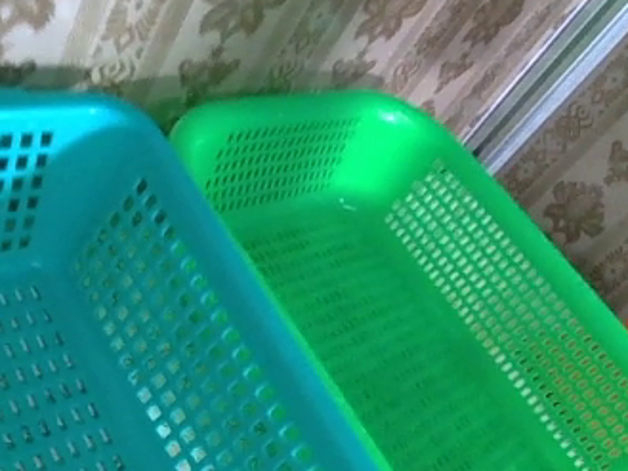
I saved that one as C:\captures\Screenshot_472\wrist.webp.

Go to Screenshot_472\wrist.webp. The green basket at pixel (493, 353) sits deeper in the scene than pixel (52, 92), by 0.188 m.
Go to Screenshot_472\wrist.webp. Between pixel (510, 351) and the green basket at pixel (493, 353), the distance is 0.013 m.
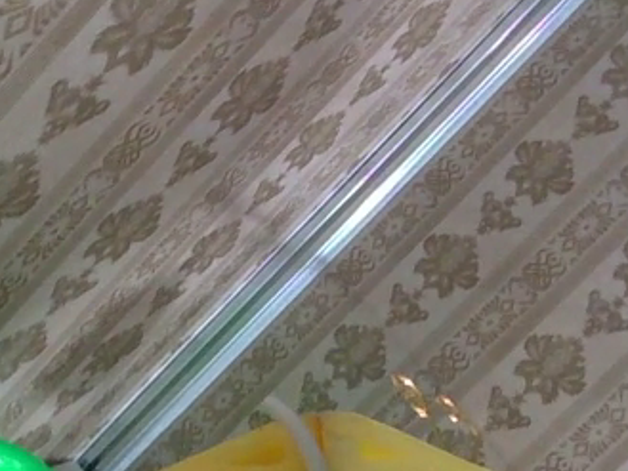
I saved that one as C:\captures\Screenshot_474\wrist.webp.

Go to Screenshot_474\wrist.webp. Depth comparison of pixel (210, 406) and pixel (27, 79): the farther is pixel (210, 406).
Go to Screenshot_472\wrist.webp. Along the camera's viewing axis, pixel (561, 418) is 0.537 m out.
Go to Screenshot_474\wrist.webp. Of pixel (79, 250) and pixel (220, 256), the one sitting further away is pixel (220, 256).
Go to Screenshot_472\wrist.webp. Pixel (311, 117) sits 0.506 m from the camera.
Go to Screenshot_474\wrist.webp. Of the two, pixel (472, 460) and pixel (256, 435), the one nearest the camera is pixel (256, 435).
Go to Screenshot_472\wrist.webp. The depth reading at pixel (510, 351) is 0.555 m.
